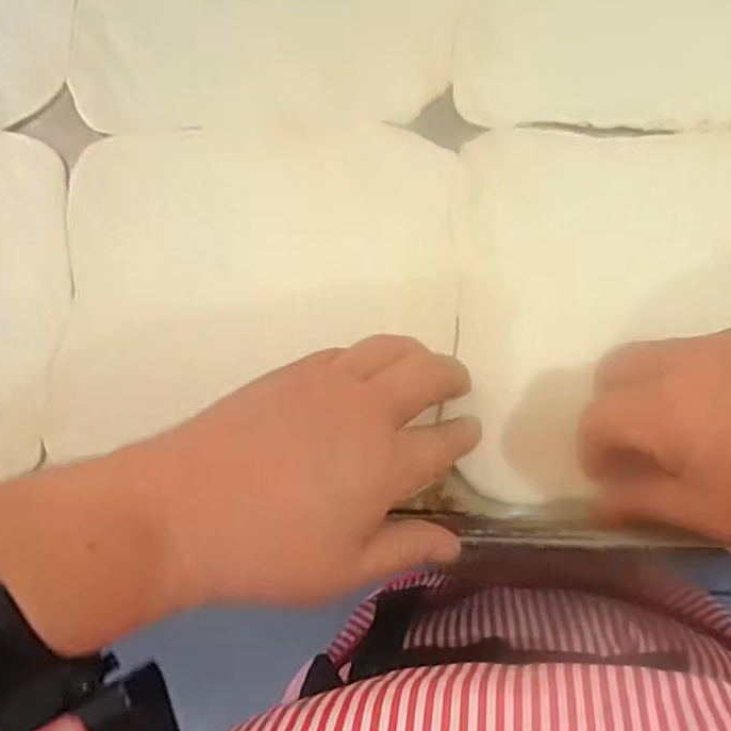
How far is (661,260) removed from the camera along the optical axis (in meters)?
0.32

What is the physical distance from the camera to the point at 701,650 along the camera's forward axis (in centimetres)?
32.6

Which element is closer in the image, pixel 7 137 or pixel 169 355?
pixel 169 355

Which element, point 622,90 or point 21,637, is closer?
point 21,637

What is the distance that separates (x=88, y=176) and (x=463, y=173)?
7.34 inches

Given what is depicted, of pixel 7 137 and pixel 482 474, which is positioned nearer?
pixel 482 474

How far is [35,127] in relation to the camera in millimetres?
384

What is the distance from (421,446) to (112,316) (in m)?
0.18

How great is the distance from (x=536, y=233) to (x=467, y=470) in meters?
0.12

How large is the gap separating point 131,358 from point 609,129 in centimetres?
25.4

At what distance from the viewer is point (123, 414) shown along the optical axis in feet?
1.12

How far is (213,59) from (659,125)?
0.22m

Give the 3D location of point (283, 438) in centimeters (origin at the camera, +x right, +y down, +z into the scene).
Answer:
(-2.7, 2.6, 23.6)

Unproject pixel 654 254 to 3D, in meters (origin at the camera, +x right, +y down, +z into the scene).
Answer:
(0.133, -0.049, 0.324)

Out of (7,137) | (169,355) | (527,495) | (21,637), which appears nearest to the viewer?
(21,637)

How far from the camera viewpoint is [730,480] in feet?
0.73

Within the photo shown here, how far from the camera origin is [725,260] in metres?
0.32

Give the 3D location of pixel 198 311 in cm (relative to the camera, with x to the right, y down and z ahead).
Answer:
(-8.1, -2.4, 35.0)

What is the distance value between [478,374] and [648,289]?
0.09 m

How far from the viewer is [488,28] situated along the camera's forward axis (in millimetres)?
364

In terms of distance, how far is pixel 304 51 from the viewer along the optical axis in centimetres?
37.1

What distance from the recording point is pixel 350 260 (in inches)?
13.63

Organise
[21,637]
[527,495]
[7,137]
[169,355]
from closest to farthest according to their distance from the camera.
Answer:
[21,637] → [527,495] → [169,355] → [7,137]
